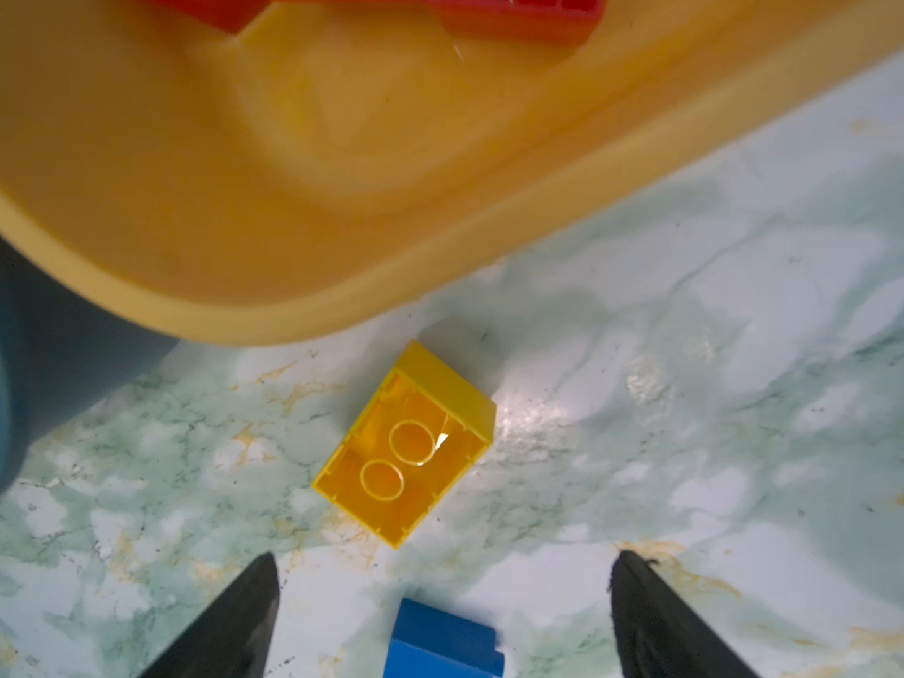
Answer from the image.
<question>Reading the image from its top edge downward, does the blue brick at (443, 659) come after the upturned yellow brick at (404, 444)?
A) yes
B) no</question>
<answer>A</answer>
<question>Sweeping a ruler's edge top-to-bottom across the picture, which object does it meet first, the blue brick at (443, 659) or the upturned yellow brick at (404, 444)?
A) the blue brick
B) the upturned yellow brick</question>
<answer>B</answer>
